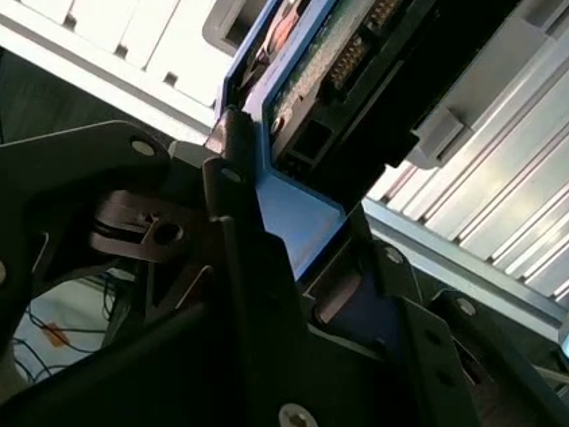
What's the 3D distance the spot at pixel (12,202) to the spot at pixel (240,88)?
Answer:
15.0 centimeters
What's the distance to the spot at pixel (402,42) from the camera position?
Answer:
11.7 centimeters
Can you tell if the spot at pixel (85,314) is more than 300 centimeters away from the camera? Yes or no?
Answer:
No
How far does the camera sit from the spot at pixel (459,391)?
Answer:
8.8 centimeters
